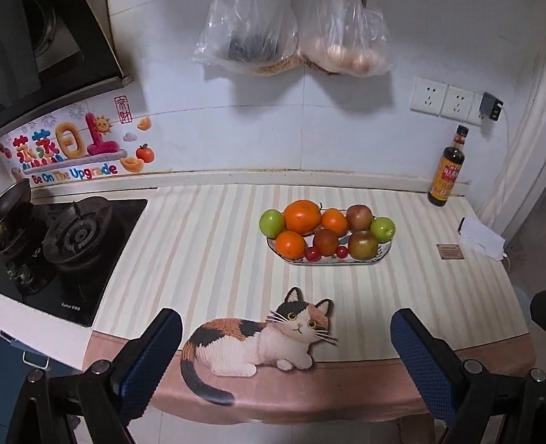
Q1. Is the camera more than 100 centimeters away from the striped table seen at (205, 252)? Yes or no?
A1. No.

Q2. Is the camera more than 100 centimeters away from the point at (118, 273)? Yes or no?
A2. No.

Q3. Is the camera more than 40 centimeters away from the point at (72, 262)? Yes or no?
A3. Yes.

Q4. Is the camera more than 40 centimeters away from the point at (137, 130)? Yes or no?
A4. Yes.

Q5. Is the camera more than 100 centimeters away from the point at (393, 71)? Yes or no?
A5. No.

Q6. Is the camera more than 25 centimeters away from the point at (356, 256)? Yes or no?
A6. Yes.

